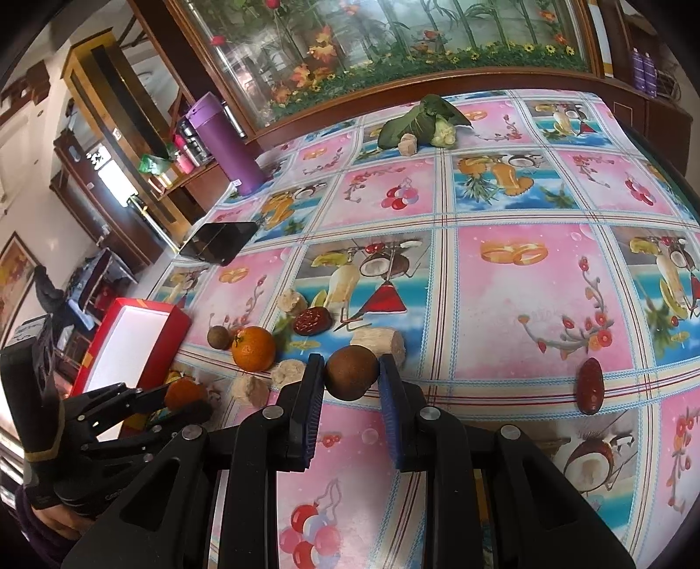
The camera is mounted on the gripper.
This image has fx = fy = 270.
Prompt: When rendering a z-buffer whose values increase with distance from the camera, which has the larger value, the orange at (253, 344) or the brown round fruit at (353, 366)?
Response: The orange

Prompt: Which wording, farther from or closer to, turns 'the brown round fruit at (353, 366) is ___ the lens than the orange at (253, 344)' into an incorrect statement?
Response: Farther from

